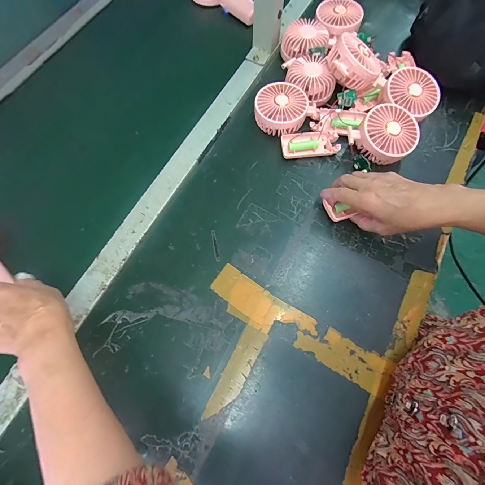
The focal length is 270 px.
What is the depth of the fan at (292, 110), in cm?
45.6
